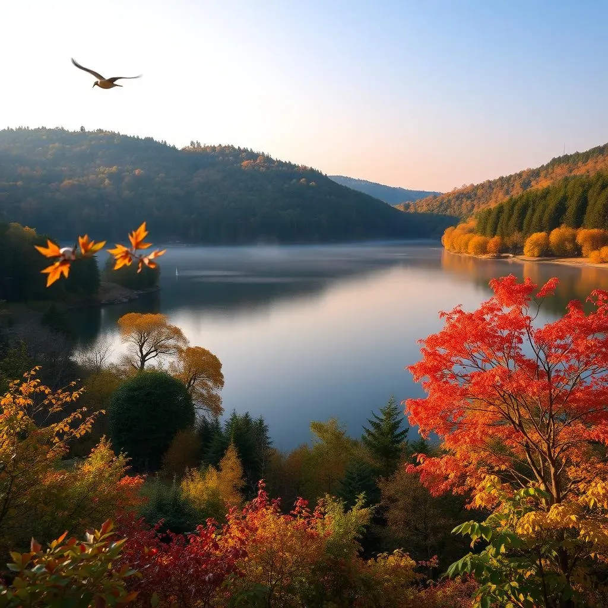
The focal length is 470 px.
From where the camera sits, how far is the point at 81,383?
2131cm

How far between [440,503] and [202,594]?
875 cm

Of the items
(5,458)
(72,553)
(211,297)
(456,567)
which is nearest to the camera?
(72,553)

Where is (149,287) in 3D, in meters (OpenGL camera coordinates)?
(-17.82, 1.88, -54.41)

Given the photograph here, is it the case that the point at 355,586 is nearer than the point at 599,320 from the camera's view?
Yes

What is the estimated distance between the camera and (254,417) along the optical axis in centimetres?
2083

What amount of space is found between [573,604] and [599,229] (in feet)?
250

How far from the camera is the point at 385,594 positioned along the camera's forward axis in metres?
5.69

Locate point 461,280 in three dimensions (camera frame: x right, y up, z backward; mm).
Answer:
(19799, 2946, -59312)

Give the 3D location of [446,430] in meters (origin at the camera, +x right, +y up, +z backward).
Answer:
(2.59, -2.30, -8.61)

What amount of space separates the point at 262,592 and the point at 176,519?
625 cm

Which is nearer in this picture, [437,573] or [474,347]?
[474,347]

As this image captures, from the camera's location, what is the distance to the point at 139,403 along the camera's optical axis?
56.3ft

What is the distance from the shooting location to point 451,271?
7106cm

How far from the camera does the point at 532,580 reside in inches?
182

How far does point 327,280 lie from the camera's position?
209 feet

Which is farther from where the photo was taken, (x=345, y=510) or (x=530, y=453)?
(x=345, y=510)

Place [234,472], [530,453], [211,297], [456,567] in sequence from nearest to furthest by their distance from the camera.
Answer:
[456,567], [530,453], [234,472], [211,297]

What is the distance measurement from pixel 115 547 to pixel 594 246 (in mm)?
78552

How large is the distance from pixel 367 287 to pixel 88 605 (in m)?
55.6

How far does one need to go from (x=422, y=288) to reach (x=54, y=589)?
53.6 m

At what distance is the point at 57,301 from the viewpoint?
4247 centimetres

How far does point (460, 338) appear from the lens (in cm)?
823
